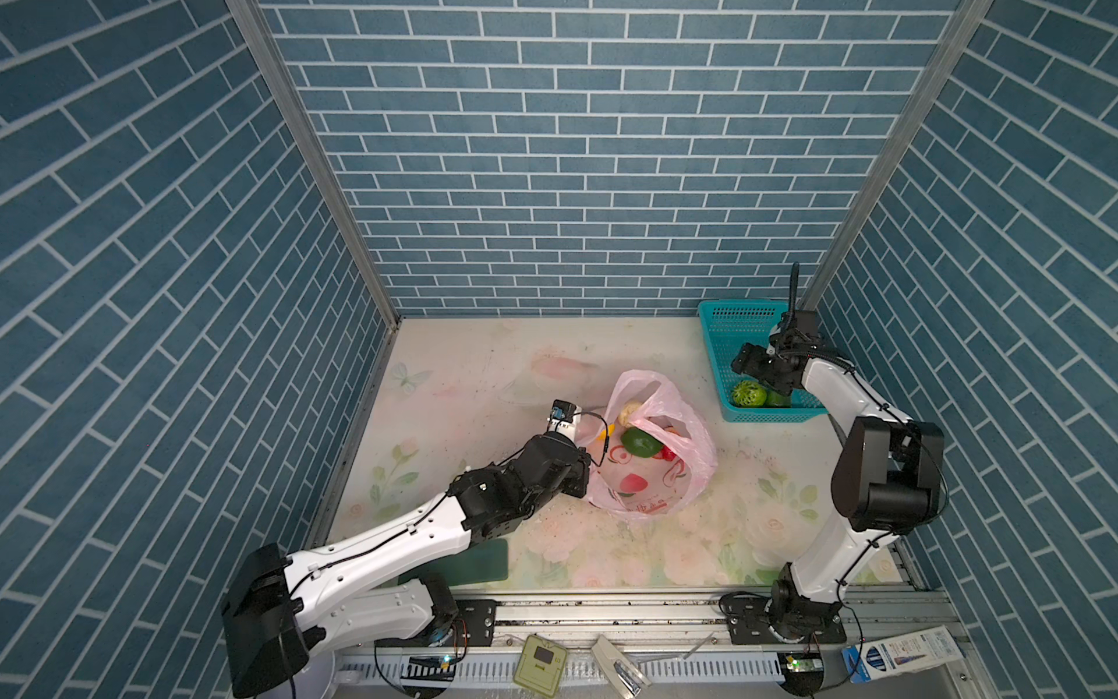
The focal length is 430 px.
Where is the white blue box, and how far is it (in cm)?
(930, 647), 71.8 cm
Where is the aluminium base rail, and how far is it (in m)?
(896, 640), 0.721 m
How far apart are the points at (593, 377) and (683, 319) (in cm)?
35.2
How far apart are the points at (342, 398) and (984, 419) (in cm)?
127.3
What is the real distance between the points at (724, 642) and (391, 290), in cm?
113.4
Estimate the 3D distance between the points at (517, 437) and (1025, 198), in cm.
98.3
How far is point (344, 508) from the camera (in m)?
0.890
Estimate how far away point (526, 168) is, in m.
0.938
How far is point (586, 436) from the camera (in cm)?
72.6
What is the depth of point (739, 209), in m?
1.015
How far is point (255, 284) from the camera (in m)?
0.742
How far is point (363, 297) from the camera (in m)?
1.137
